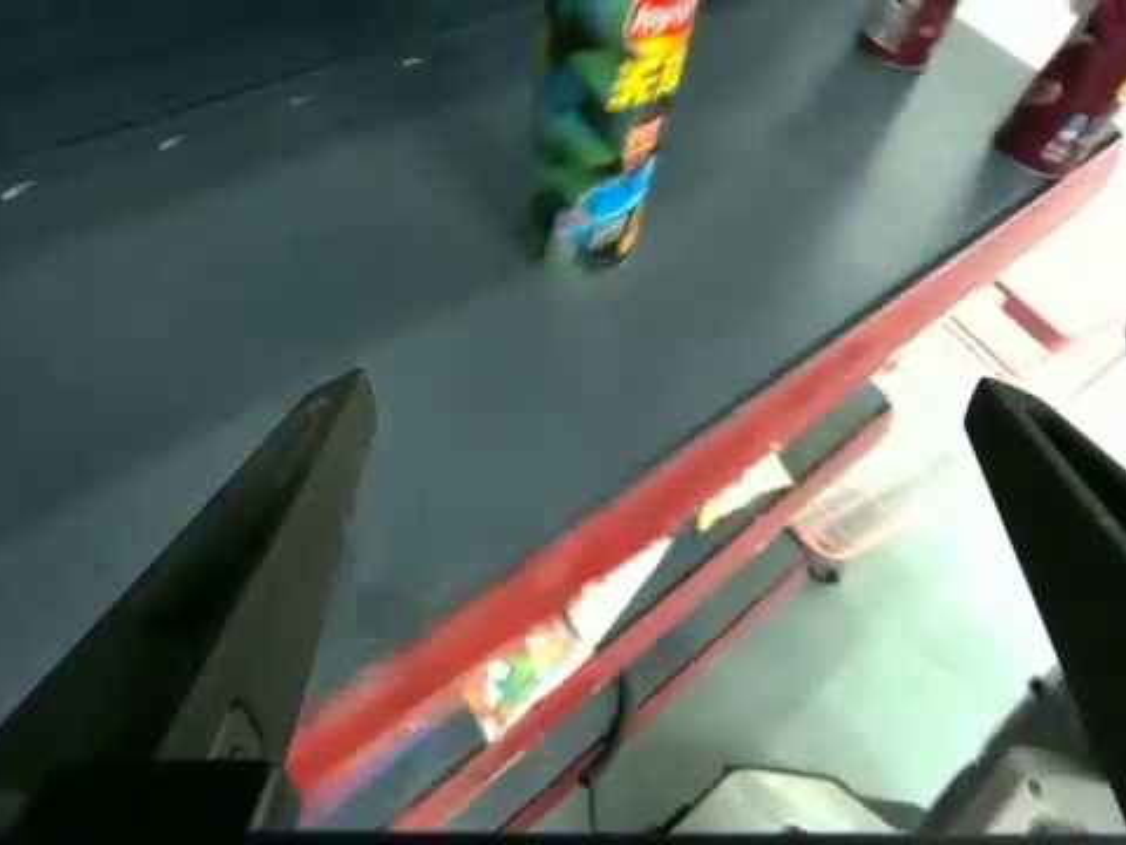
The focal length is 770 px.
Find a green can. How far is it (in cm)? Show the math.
Position in the image: (608, 130)
Endpoints: (535, 123), (659, 138)
Size in pixels = √((659 - 535)² + (138 - 123)²) = 125 px
Physical size ≈ 6.3 cm
Distance from the camera = focal length × physical size / size in pixels = 770 × 6.3 / 125 = 38.8 cm
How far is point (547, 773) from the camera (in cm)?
108.1
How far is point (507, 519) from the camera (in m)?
0.36
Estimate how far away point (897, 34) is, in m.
0.62
